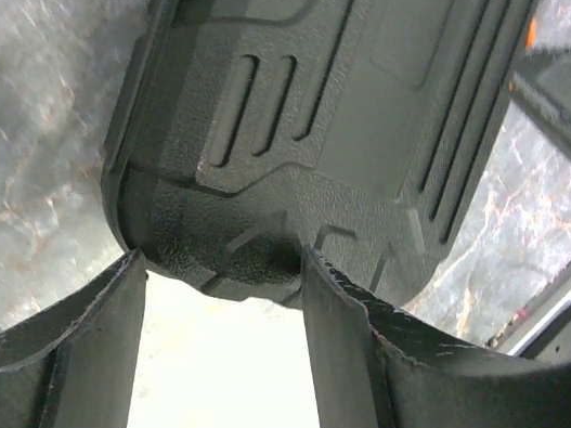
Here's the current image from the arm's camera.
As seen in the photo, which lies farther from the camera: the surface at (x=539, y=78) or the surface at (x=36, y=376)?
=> The surface at (x=539, y=78).
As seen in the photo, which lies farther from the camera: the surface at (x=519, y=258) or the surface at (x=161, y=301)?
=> The surface at (x=519, y=258).
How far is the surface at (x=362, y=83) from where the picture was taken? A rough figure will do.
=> 6 inches.
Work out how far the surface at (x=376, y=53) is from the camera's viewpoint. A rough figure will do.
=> 6 inches.
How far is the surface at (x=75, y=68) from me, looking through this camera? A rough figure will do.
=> 6 inches.
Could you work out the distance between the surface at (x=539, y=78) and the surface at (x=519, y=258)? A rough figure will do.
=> 8 inches.
